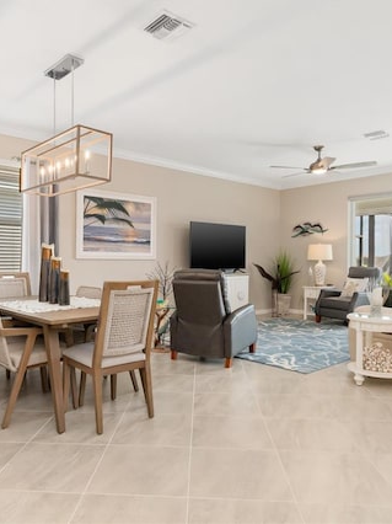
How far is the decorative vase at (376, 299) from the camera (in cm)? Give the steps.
Edges: (375, 287), (377, 316)
Actual size ≈ 27.0 cm
Apparent size = √((377 - 375)² + (316 - 287)²) = 29 px
Focal length ≈ 400 px
Depth = focal length · actual size / apparent size = 400 · 27.0 / 29 = 372.4 cm
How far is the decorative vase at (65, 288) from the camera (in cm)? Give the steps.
Edges: (64, 270), (64, 305)
Actual size ≈ 28.5 cm
Apparent size = 305 - 270 = 35 px
Depth = focal length · actual size / apparent size = 400 · 28.5 / 35 = 325.7 cm
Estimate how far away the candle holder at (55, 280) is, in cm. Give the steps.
Edges: (55, 257), (52, 303)
Actual size ≈ 38.8 cm
Apparent size = √((55 - 52)² + (303 - 257)²) = 46 px
Depth = focal length · actual size / apparent size = 400 · 38.8 / 46 = 337.4 cm
